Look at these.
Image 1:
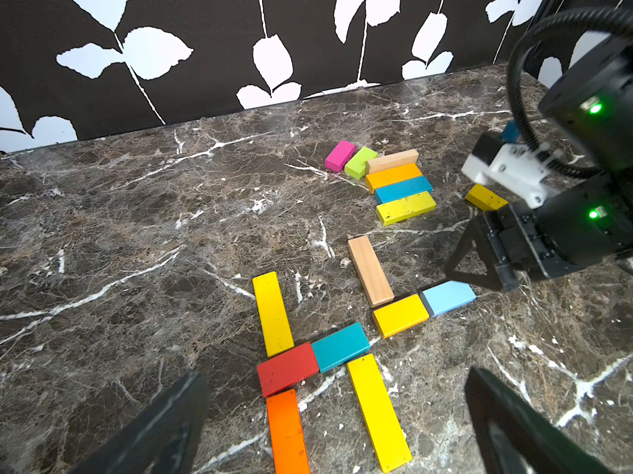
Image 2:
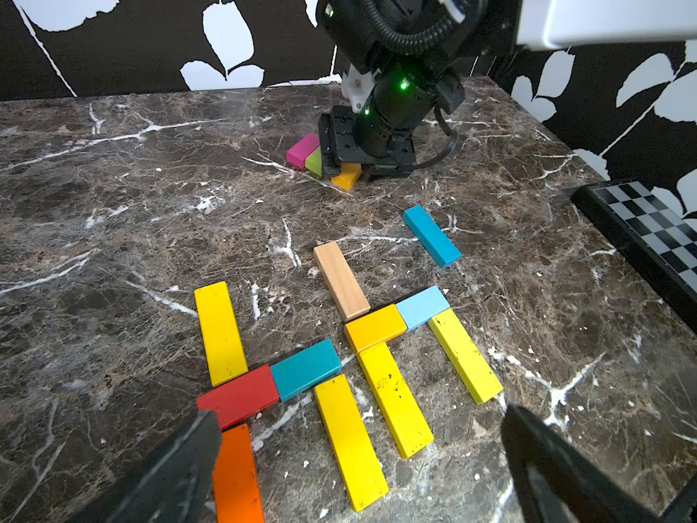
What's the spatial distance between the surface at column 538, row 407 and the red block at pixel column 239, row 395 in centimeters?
29.3 centimetres
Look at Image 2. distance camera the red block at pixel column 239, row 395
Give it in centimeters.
24.9 centimetres
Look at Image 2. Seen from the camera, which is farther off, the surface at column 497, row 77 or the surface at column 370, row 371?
the surface at column 497, row 77
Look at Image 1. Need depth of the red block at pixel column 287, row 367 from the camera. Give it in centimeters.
28.3 centimetres
